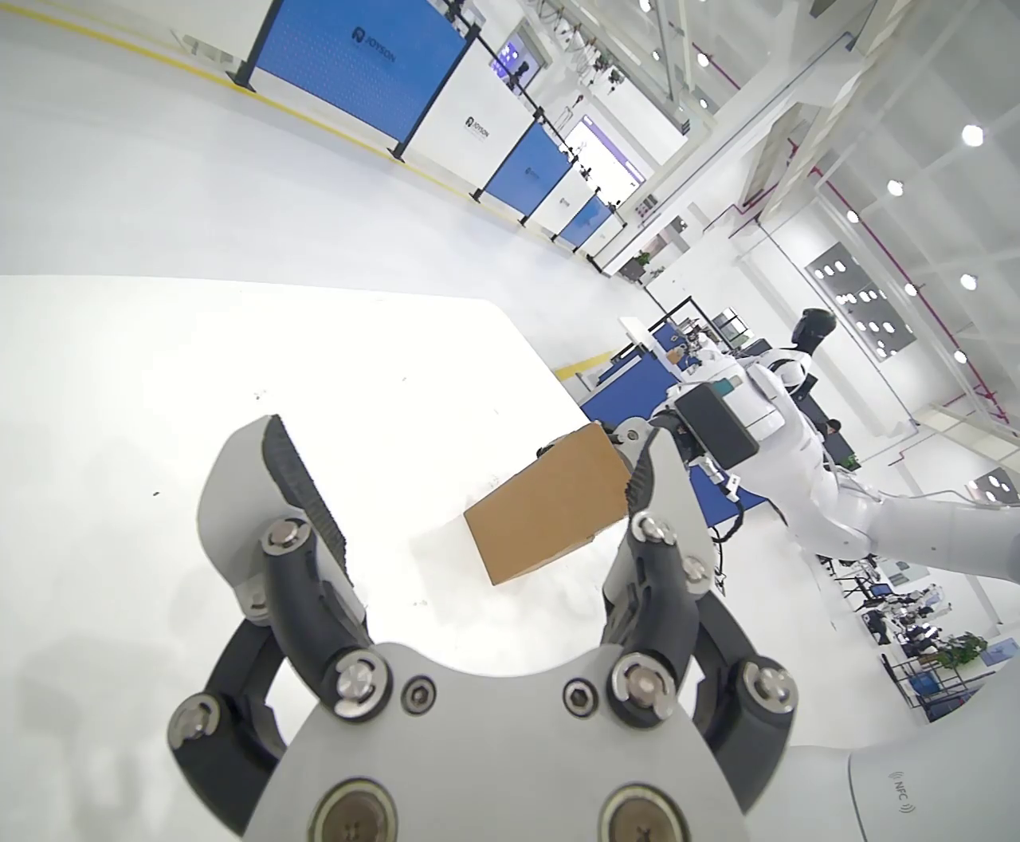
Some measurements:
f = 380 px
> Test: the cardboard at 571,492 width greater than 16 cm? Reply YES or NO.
NO
